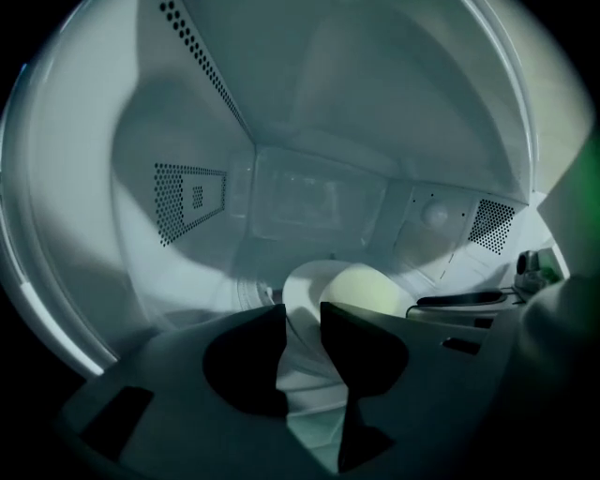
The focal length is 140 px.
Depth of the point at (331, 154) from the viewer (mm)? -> 218
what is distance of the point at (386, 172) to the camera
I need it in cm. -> 22.9
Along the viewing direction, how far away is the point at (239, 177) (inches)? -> 7.9
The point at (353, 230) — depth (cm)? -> 30.9
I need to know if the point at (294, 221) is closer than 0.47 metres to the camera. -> Yep.
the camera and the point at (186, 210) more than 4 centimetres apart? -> Yep.
